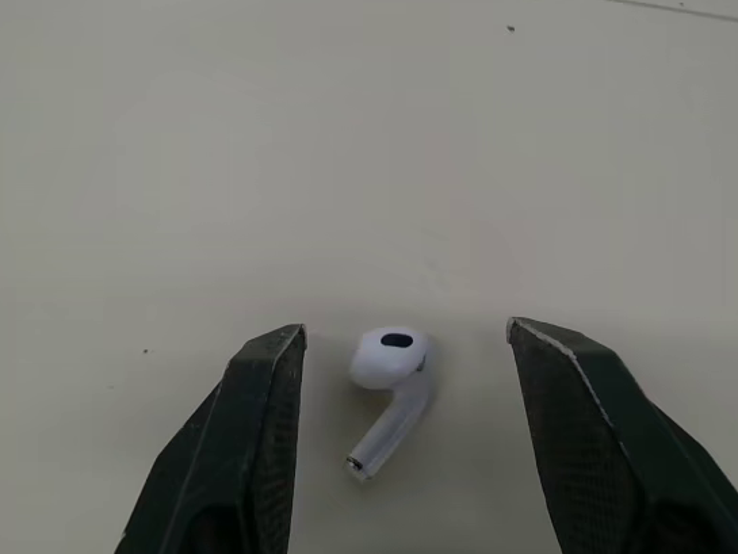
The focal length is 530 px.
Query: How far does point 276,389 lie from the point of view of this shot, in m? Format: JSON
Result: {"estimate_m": 0.074}
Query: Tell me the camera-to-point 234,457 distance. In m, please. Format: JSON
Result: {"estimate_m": 0.062}
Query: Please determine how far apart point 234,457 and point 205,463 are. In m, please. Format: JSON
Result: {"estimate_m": 0.004}
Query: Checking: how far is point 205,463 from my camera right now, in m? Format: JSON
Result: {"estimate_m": 0.062}
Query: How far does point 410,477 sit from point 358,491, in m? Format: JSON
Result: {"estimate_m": 0.010}
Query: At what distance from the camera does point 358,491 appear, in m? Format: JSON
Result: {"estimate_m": 0.094}
